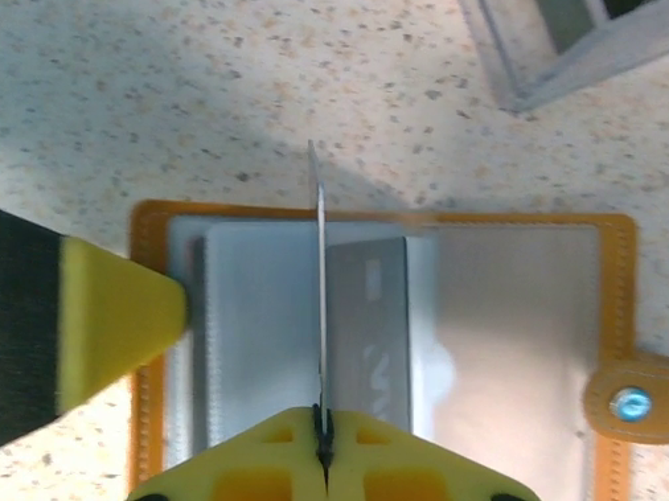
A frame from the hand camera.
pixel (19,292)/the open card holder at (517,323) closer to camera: Pixel (19,292).
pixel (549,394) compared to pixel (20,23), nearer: Pixel (549,394).
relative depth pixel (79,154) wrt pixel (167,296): 66 mm.
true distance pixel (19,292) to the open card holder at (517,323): 139 mm.
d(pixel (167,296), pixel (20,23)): 149 mm.
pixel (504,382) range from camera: 167 mm.
